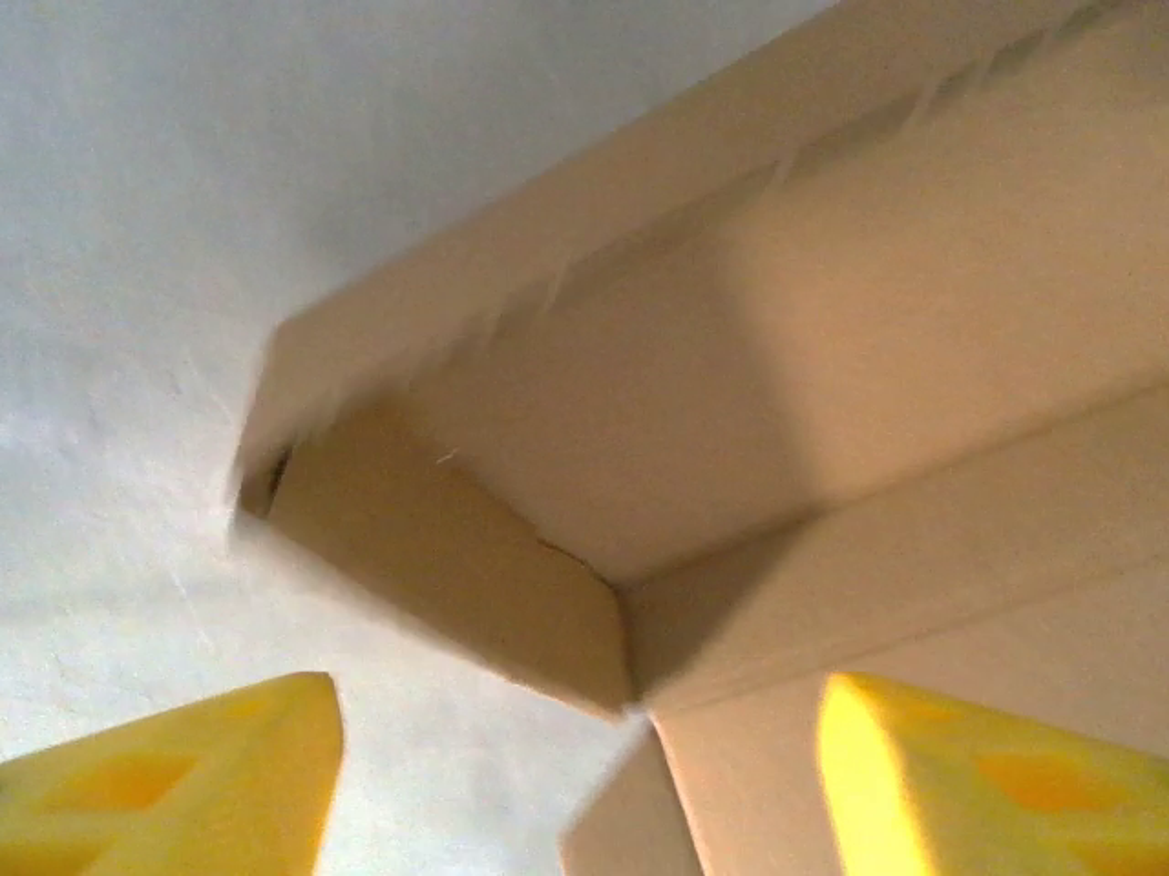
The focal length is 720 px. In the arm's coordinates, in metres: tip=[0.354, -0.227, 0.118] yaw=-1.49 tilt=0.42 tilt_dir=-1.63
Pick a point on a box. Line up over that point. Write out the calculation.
Box: pixel (842, 451)
Where the gripper would land: (422, 427)
Gap right in the image ≈ 0.104 m
Gap up in the image ≈ -0.019 m
Image right, in the arm's axes = (cos(yaw), sin(yaw)) = (cos(-1.49), sin(-1.49)) = (0.081, -0.997)
Image up, in the arm's axes = (-sin(yaw), cos(yaw)) = (0.997, 0.081)
Move = gap right × image right + gap up × image up = 0.104 × (0.081, -0.997) + (-0.019) × (0.997, 0.081) = (-0.011, -0.105) m
New position = tip + move = (0.354, -0.227) + (-0.011, -0.105) = (0.343, -0.332) m
Distance to move = √((-0.011)² + (-0.105)²) = 0.106 m
Lined up before moving (within 0.02 m)? 0.106 ≥ 0.02, so no
